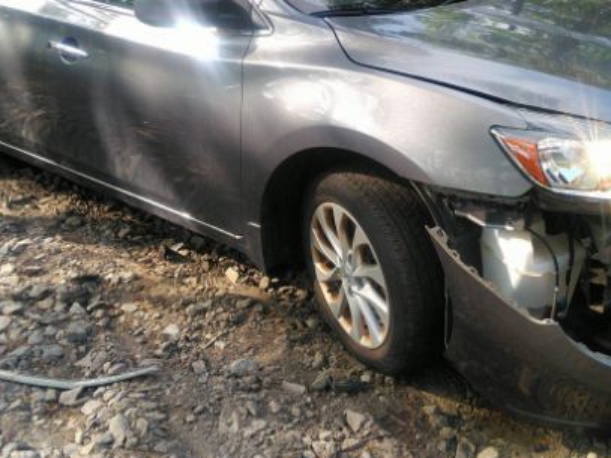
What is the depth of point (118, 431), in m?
2.416
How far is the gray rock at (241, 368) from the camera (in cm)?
273.8
